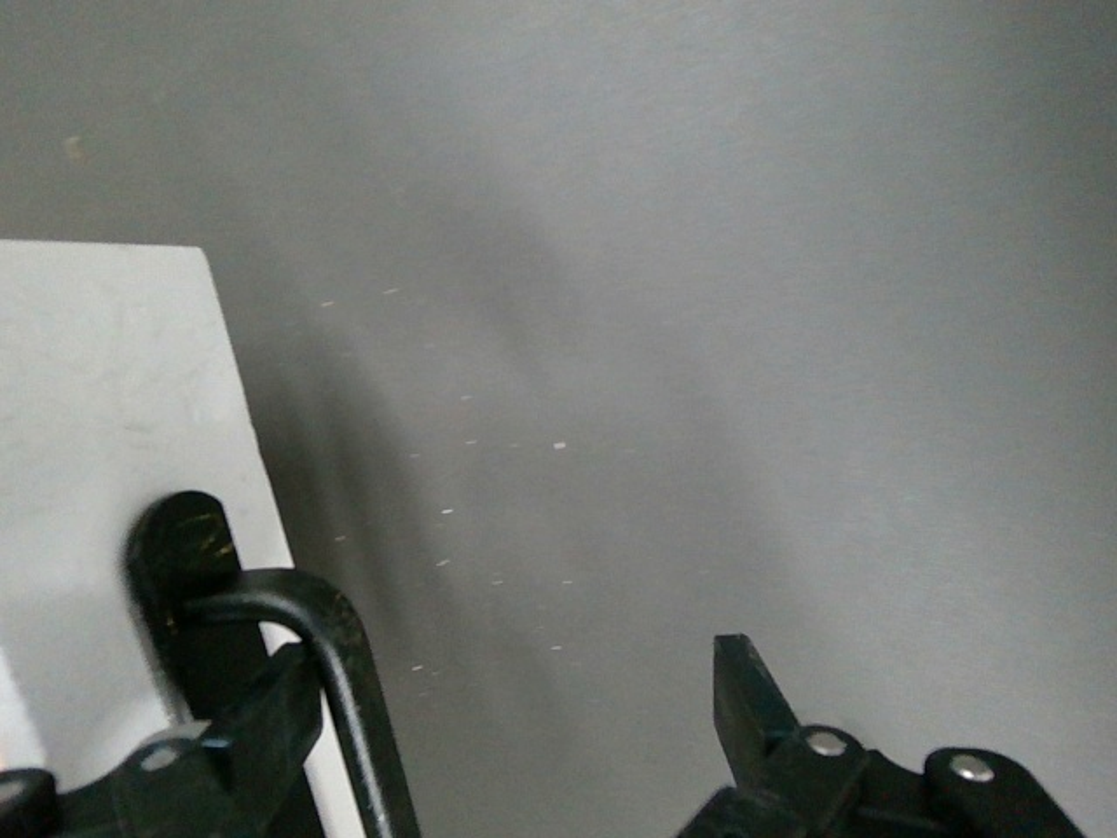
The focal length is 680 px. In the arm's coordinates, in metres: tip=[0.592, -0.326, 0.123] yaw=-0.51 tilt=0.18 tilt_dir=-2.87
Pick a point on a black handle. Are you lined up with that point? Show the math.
Black handle: pixel (332, 664)
Spot straight below the gripper: (580, 503)
Gap right in the picture ~ -0.033 m
Gap up in the picture ~ 0.020 m (as if seen from straight overhead; perspective puts the point's pixel below the landing spot)
Picture right, in the arm's axes = (cos(yaw), sin(yaw)) = (cos(-0.51), sin(-0.51)) = (0.873, -0.488)
Picture up, in the arm's axes = (-sin(yaw), cos(yaw)) = (0.488, 0.873)
Move = gap right * picture right + gap up * picture up = -0.033 * (0.873, -0.488) + 0.020 * (0.488, 0.873) = (-0.019, 0.034) m
Target = tip + move = (0.592, -0.326) + (-0.019, 0.034) = (0.573, -0.292) m
Distance to move = sqrt((-0.019)**2 + 0.034**2) = 0.039 m
Lined up (within 0.02 m)? 0.039 >= 0.02, so no
